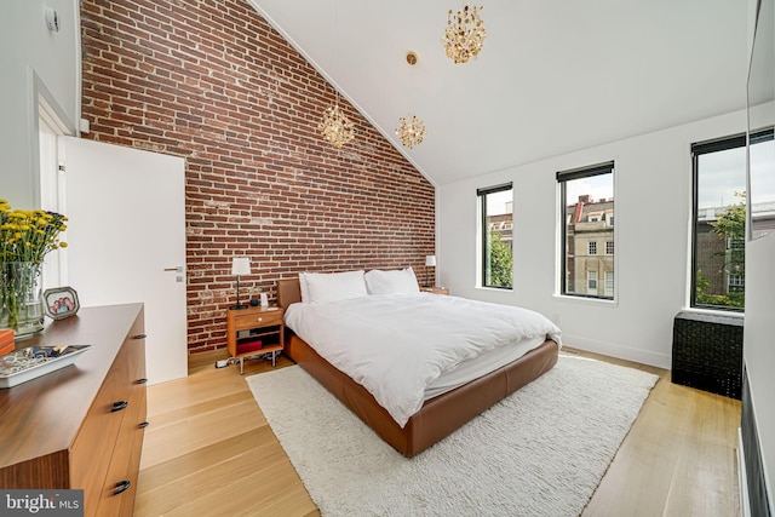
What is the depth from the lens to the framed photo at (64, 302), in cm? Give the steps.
Edge pixels: (43, 302), (79, 302)
True size across the line of sight ≈ 16.4 cm
Apparent size = 79 − 43 = 36 px
Focal length ≈ 290 px
Depth = focal length × true size ÷ apparent size = 290 × 16.4 ÷ 36 = 132.1 cm
